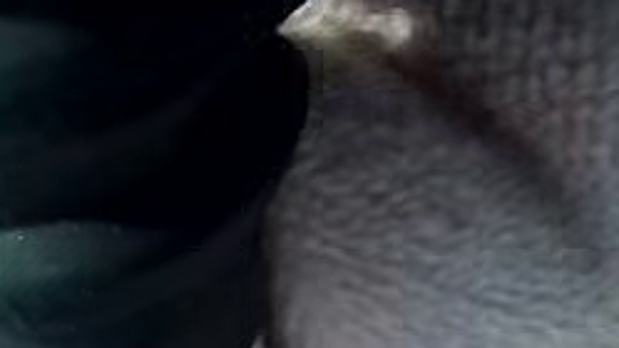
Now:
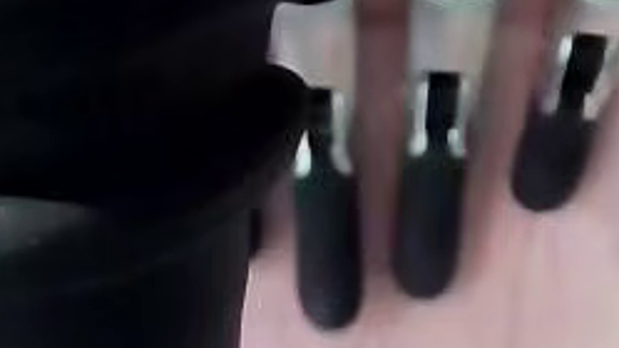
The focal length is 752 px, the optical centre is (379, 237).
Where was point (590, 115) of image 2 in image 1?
moved
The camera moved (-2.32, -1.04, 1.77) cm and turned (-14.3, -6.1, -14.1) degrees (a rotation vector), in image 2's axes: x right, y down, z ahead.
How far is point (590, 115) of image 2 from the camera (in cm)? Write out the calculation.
Match in image 1: it moved, so can't triangulate
Depth ≈ 14.5 cm
